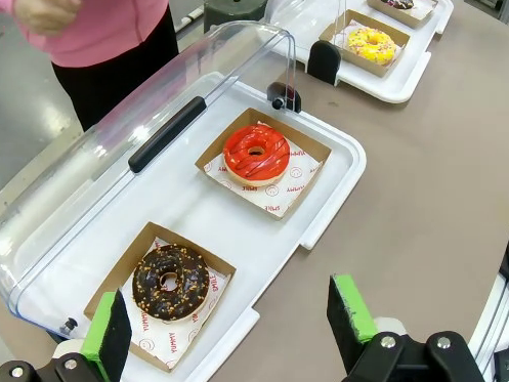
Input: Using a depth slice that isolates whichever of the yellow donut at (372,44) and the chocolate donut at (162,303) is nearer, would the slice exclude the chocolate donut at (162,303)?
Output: No
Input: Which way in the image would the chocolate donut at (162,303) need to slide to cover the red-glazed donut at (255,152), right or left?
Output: Right
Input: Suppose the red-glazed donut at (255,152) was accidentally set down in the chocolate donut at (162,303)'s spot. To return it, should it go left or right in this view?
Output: Right
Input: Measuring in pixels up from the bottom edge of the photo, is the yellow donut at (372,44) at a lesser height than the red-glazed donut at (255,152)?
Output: No
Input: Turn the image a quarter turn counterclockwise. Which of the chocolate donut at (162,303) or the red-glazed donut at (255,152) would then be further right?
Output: The chocolate donut
